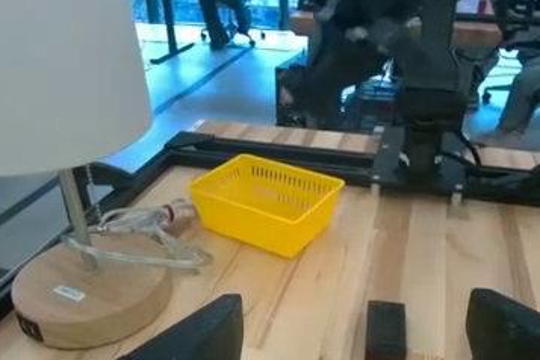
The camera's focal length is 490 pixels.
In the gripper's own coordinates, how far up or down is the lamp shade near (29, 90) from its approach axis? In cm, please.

up 3.0

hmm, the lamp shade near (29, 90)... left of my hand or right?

left

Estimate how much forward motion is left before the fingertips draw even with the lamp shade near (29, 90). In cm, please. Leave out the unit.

22.9

